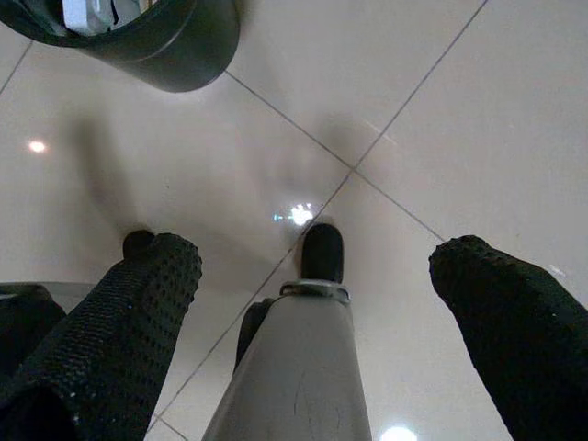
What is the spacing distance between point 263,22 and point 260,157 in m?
0.219

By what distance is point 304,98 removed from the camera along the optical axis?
0.601 m

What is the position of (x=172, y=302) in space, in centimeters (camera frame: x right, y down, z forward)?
(-2.7, 1.9, 8.3)

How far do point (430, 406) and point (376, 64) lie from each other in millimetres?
582

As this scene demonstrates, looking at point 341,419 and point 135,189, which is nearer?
point 341,419

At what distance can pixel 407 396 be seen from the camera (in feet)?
2.095

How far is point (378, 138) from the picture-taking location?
0.596 m

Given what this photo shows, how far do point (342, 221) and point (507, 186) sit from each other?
0.269m

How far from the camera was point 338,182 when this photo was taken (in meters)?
0.607

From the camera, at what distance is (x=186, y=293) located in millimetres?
92

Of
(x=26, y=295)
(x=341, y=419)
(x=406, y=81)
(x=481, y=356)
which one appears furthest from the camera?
(x=406, y=81)

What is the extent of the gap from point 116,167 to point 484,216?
622 millimetres

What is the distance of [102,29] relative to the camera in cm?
49.0

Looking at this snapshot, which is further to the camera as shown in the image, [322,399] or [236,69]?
[236,69]

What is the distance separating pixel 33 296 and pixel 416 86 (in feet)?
1.881

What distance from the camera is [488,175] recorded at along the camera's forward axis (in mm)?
589

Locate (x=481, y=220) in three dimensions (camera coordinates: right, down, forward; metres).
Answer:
(0.308, 0.002, 0.597)

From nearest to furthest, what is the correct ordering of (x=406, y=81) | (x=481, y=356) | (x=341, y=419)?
(x=481, y=356)
(x=341, y=419)
(x=406, y=81)

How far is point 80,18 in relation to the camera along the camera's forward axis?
18.22 inches

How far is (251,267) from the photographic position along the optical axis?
2.078ft

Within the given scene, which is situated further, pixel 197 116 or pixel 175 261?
pixel 197 116

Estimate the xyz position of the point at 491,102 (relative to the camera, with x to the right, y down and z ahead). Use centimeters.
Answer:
(31.4, -18.3, 57.6)

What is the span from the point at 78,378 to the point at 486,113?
2.137 feet
